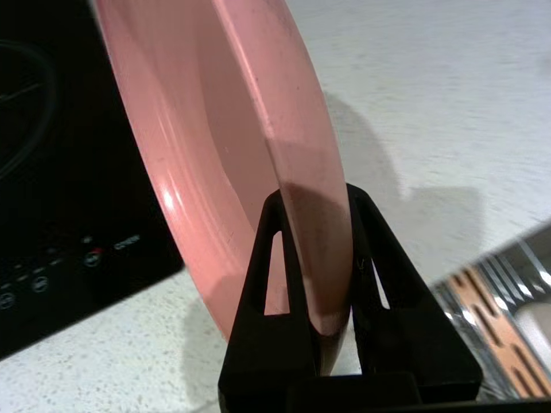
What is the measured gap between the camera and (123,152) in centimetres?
36.3

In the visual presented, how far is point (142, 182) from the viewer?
0.348 meters

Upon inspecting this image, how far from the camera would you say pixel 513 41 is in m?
0.364

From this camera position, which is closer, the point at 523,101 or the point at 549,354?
the point at 523,101

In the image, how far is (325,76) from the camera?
382 mm

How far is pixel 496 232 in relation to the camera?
300 millimetres

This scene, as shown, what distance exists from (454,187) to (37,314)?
1.218ft

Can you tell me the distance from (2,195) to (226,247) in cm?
28.4

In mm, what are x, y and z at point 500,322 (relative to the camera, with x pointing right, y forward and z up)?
(326, 517, -168)

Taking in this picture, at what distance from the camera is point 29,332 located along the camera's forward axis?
0.313m

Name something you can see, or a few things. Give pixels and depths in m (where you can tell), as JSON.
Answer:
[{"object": "black hob", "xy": [14, 171], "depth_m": 0.374}, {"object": "pink plate", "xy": [225, 143]}]

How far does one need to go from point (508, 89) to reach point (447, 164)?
0.103 metres

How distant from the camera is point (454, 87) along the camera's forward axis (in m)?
0.355

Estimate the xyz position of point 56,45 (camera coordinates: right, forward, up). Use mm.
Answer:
(-246, 433, 182)

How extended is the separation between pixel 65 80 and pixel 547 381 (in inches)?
27.72

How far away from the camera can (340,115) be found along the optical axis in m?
0.363
